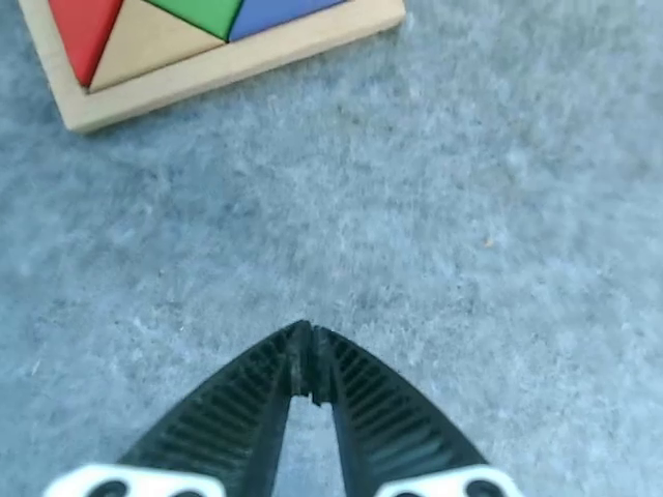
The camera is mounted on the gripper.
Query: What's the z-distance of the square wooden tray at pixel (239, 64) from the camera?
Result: Around 15.6 centimetres
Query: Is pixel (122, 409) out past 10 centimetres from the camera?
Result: Yes
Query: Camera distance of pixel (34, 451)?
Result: Around 18.0 centimetres
